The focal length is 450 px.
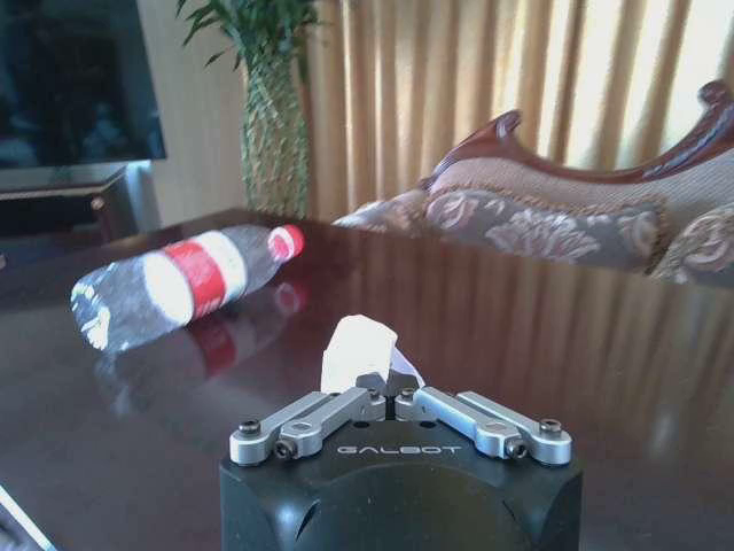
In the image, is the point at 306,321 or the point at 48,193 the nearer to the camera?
the point at 306,321

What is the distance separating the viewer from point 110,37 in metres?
1.917

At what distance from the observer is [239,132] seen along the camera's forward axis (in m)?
2.773

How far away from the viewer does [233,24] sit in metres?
1.798

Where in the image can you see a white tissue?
[359,348]

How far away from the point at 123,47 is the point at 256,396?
2219mm

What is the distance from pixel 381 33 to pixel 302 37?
426 mm

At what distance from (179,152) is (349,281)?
2.417 meters

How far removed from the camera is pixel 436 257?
0.489 meters

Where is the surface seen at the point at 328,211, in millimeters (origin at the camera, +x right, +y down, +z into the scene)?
(-209, -419, 2797)

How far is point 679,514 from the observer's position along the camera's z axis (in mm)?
195

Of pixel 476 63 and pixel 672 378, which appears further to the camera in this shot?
pixel 476 63

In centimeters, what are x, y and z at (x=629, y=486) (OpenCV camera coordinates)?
(12.5, 9.7, 20.9)

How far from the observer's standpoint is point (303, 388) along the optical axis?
0.288m

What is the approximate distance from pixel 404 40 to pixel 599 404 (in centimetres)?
230.4

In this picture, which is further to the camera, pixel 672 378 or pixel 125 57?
pixel 125 57

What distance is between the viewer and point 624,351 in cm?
30.8

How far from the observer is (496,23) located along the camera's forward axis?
1.957 metres
